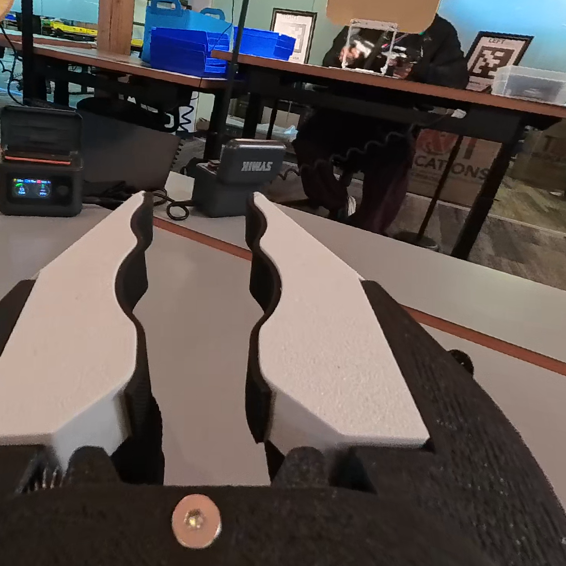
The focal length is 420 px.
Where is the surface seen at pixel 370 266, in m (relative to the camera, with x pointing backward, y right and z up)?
(-0.432, 0.076, 0.021)

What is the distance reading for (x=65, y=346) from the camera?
73 millimetres

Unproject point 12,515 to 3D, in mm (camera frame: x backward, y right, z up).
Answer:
(-49, -34, -28)

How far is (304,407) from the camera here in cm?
7.2

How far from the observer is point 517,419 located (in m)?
0.287

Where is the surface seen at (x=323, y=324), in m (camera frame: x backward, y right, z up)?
(-0.088, 0.006, -0.007)

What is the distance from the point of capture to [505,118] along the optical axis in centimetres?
140.9

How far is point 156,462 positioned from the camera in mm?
185

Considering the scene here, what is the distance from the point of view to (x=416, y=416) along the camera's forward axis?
75 millimetres

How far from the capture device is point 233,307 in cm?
30.5

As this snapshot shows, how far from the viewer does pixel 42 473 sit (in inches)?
2.34

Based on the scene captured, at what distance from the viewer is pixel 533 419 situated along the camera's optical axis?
29.1cm
